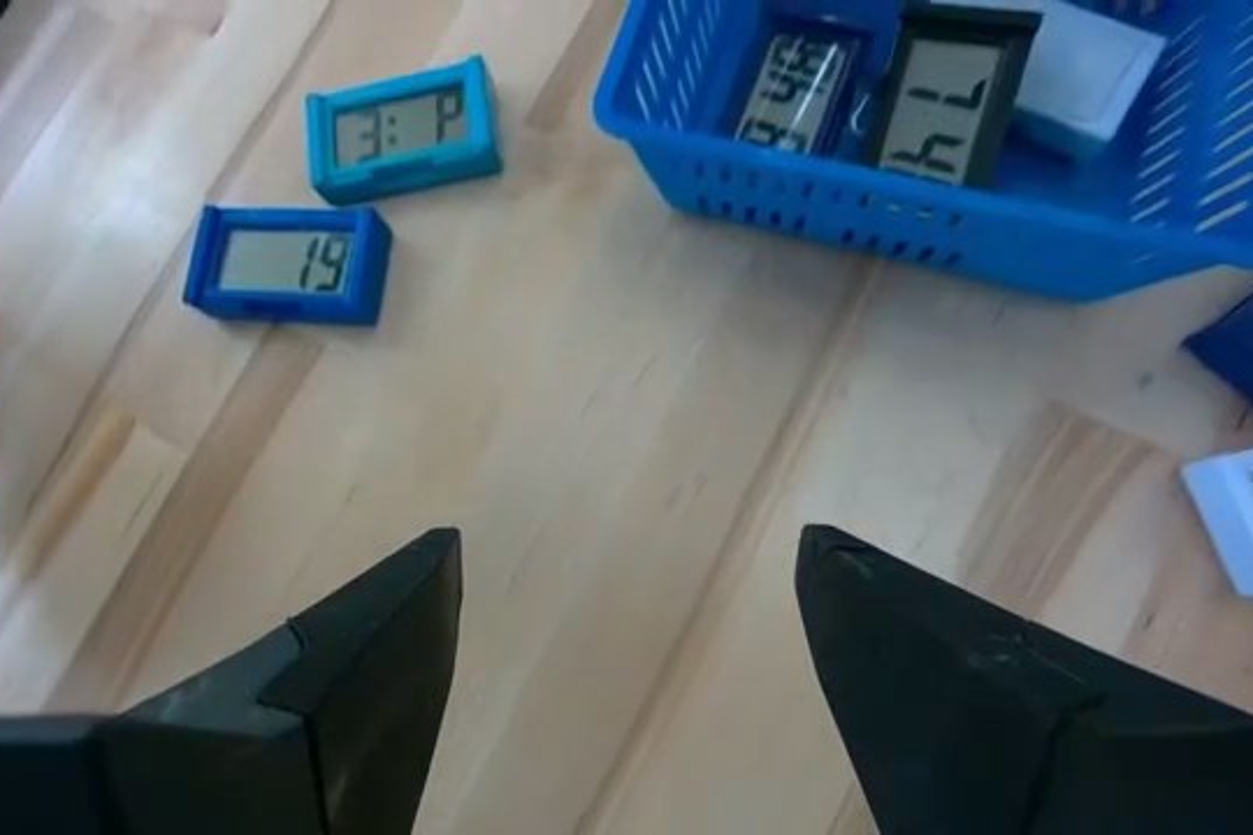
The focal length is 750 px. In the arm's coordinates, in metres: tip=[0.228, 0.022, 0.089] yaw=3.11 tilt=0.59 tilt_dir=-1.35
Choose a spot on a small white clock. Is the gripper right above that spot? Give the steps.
Small white clock: pixel (1242, 485)
Spot straight below the gripper: (666, 575)
Offset right in the image: about 0.140 m
Offset up in the image: about 0.020 m
Image right, in the arm's axes = (cos(yaw), sin(yaw)) = (cos(3.11), sin(3.11)) = (-1.000, 0.032)
Image up, in the arm's axes = (-sin(yaw), cos(yaw)) = (-0.032, -1.000)
Move = offset right * image right + offset up * image up = 0.140 * (-1.000, 0.032) + 0.020 * (-0.032, -1.000) = (-0.141, -0.016) m
New position = tip + move = (0.228, 0.022) + (-0.141, -0.016) = (0.087, 0.006) m
Length of the move = sqrt((-0.141)^2 + (-0.016)^2) = 0.142 m
Lined up (within 0.02 m)? 0.142 >= 0.02, so no
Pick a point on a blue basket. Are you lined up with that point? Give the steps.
Blue basket: pixel (1179, 207)
Spot straight below the gripper: (666, 575)
Offset right in the image: about 0.132 m
Offset up in the image: about 0.089 m
Image right, in the arm's axes = (cos(yaw), sin(yaw)) = (cos(3.11), sin(3.11)) = (-1.000, 0.032)
Image up, in the arm's axes = (-sin(yaw), cos(yaw)) = (-0.032, -1.000)
Move = offset right * image right + offset up * image up = 0.132 * (-1.000, 0.032) + 0.089 * (-0.032, -1.000) = (-0.135, -0.085) m
New position = tip + move = (0.228, 0.022) + (-0.135, -0.085) = (0.093, -0.063) m
Length of the move = sqrt((-0.135)^2 + (-0.085)^2) = 0.160 m
Lined up (within 0.02 m)? 0.160 >= 0.02, so no
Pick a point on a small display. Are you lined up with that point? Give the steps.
Small display: pixel (964, 45)
Spot straight below the gripper: (666, 575)
Offset right in the image: about 0.085 m
Offset up in the image: about 0.138 m
Image right, in the arm's axes = (cos(yaw), sin(yaw)) = (cos(3.11), sin(3.11)) = (-1.000, 0.032)
Image up, in the arm's axes = (-sin(yaw), cos(yaw)) = (-0.032, -1.000)
Move = offset right * image right + offset up * image up = 0.085 * (-1.000, 0.032) + 0.138 * (-0.032, -1.000) = (-0.089, -0.135) m
New position = tip + move = (0.228, 0.022) + (-0.089, -0.135) = (0.139, -0.113) m
Length of the move = sqrt((-0.089)^2 + (-0.135)^2) = 0.162 m
Lined up (within 0.02 m)? 0.162 >= 0.02, so no
